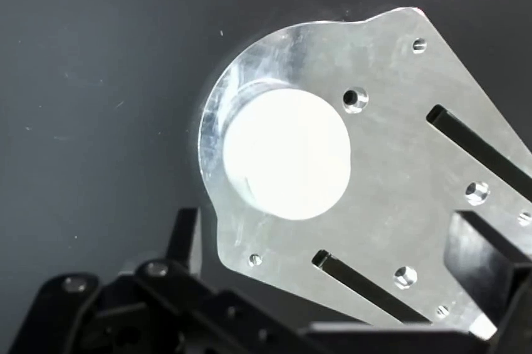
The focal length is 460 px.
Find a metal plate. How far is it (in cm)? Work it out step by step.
Pixel: (381, 229)
Opposite edges: (272, 284), (492, 104)
Size in pixels = sqrt((492 - 272)**2 + (284 - 104)**2) = 284 px
Physical size ~ 17.4 cm
Depth = focal length * physical size / size in pixels = 460 * 17.4 / 284 = 28.2 cm
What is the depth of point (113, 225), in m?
0.301
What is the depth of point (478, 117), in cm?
27.7
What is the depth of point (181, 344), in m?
0.100
